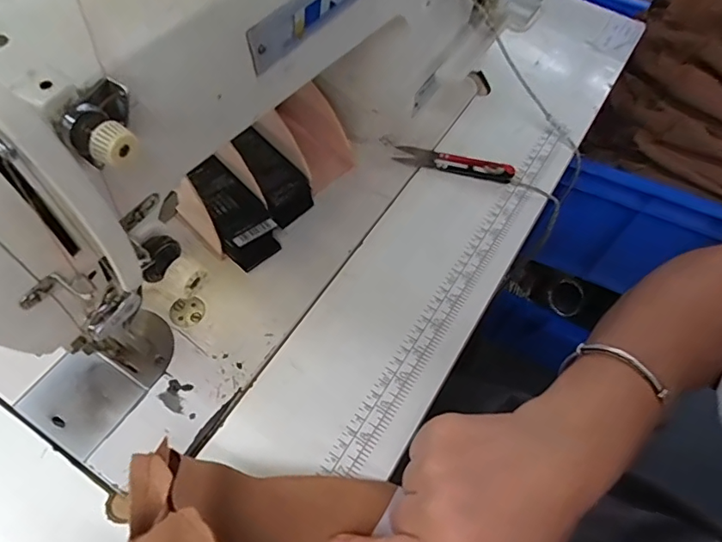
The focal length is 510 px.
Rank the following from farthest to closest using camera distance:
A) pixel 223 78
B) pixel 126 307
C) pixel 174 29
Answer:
pixel 126 307 > pixel 223 78 > pixel 174 29

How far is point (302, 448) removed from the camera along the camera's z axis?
33.3 centimetres

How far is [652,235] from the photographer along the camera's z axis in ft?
1.96

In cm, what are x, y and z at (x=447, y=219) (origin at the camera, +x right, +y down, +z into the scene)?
(7.2, -4.3, 42.7)

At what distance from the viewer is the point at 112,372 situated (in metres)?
0.35

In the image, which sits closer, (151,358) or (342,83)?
(151,358)

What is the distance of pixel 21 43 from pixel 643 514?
565 mm

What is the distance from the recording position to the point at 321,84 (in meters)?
0.42

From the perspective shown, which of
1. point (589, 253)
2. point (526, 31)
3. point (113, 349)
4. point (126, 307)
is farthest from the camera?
point (589, 253)

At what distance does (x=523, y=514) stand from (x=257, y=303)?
0.743 ft

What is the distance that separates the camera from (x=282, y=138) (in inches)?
16.22

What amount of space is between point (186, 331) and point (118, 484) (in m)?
0.11

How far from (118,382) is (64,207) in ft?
0.62

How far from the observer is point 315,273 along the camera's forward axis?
1.322ft

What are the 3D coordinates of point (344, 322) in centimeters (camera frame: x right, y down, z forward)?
(-1.3, 3.8, 38.1)

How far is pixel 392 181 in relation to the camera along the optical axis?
450 millimetres

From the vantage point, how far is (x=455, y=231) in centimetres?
42.5

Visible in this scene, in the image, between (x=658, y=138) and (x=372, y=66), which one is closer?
(x=372, y=66)

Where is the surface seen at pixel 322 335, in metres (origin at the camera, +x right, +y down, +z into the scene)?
(-0.028, 0.047, 0.374)

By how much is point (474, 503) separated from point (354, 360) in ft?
0.45

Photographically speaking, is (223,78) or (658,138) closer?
(223,78)

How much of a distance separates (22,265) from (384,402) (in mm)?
233

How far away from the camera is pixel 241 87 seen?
24.8cm
